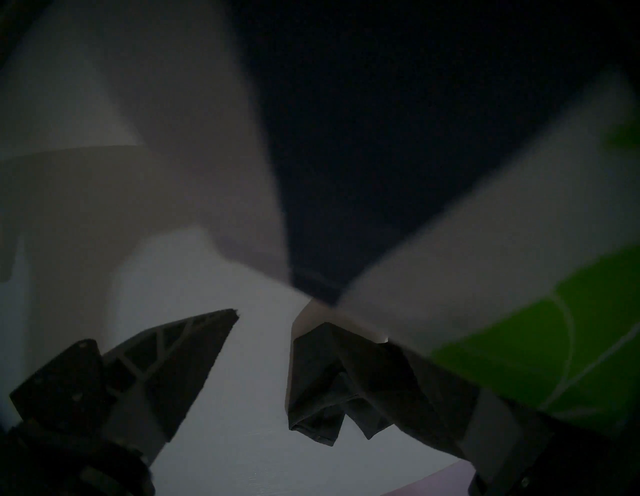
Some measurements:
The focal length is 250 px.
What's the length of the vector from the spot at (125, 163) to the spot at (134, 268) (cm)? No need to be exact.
19 cm
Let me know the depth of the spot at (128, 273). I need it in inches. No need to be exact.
11 in
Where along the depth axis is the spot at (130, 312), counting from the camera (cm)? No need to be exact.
25 cm
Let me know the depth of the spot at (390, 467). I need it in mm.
241 mm
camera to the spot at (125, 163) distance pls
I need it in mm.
346 mm
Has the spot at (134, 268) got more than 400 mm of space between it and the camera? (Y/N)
N
